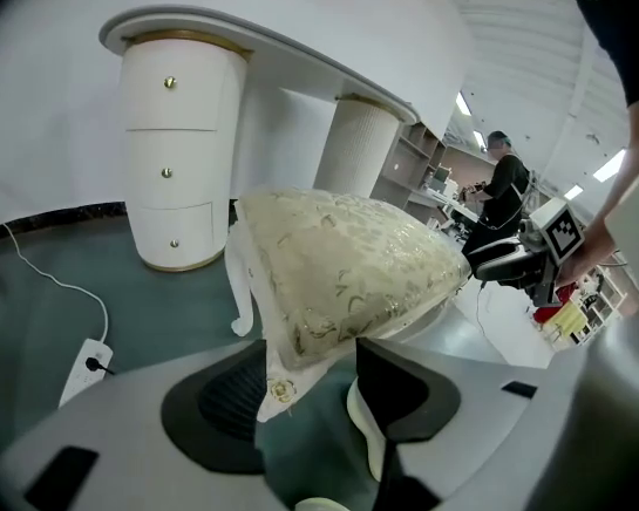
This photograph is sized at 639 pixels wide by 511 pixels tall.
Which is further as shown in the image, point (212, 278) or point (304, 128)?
point (304, 128)

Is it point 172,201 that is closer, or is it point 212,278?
point 172,201

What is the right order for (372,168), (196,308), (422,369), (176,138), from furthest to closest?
(372,168), (196,308), (176,138), (422,369)

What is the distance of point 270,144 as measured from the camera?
84.1 cm

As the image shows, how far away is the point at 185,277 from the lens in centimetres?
52.4

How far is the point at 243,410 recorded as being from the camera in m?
0.07

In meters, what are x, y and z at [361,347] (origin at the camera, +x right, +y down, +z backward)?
(0.026, 0.056, -0.099)

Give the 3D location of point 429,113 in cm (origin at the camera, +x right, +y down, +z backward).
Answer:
(94.4, -120.4, -112.1)

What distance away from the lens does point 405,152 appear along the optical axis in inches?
49.70

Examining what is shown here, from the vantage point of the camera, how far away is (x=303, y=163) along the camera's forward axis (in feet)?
3.31

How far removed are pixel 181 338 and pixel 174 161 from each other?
18.24 inches

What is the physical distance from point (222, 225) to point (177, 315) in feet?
1.13

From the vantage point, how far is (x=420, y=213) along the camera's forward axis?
58.59 inches

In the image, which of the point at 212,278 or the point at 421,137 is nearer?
the point at 212,278

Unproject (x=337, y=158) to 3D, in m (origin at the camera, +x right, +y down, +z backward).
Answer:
(0.073, -0.393, -0.665)

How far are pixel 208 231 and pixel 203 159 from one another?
0.785ft

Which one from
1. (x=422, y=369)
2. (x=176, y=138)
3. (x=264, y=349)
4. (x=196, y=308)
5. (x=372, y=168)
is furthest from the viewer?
(x=372, y=168)

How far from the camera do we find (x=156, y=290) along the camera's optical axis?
0.45 meters

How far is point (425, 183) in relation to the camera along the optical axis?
1552 millimetres

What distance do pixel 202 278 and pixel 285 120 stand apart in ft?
2.85

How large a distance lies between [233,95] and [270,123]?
46.3 centimetres

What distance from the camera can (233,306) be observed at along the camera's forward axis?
0.51 metres
